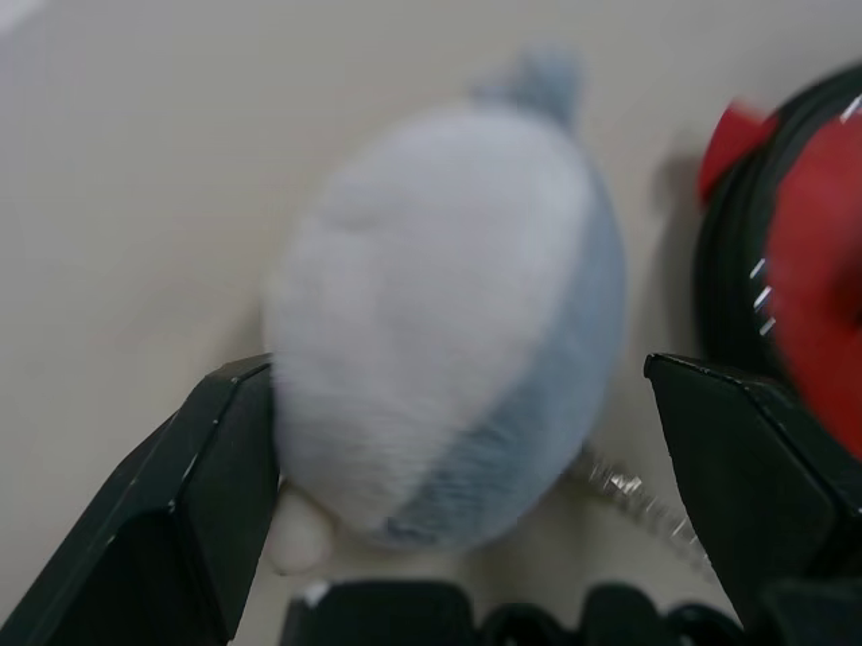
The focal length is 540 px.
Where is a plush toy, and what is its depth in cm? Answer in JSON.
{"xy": [447, 295], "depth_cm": 7.7}
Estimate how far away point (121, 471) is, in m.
0.06
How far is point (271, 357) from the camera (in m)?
0.09
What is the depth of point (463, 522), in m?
0.08
